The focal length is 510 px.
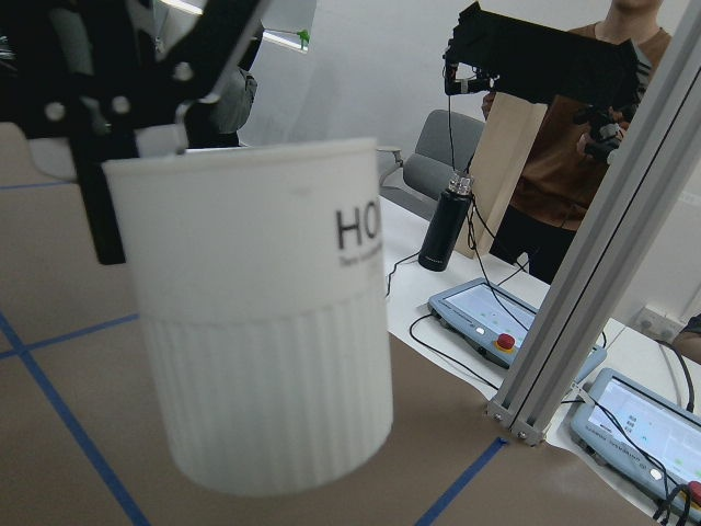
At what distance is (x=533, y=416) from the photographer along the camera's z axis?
57.3cm

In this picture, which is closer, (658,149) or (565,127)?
(658,149)

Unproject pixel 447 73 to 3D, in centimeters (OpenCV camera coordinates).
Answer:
(22.7, -44.1, 118.9)

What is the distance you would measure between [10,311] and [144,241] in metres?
0.546

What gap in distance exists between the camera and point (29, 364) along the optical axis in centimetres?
51.4

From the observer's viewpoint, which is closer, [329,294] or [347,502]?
[329,294]

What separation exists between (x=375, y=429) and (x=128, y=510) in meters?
0.334

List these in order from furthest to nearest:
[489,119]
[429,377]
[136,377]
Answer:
[489,119], [429,377], [136,377]

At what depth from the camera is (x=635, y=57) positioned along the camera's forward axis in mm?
965

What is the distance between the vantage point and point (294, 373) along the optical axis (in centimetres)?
15.1

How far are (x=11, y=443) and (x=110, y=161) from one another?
40.3 cm

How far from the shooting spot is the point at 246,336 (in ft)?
0.477

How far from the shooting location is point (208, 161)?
130 mm

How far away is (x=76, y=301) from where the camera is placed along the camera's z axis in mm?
617

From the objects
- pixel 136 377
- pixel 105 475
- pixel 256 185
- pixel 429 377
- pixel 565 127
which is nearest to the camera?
pixel 256 185

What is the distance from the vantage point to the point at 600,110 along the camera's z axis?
40.04 inches

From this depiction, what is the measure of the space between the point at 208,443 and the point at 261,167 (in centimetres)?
8.8

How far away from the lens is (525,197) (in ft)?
4.997

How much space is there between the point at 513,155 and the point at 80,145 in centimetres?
114.8

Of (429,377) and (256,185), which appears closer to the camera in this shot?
(256,185)

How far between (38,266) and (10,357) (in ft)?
0.596

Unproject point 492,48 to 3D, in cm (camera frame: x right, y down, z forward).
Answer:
(31.7, -47.6, 113.1)

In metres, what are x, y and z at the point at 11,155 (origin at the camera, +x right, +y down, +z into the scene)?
(-0.629, -0.197, 0.933)
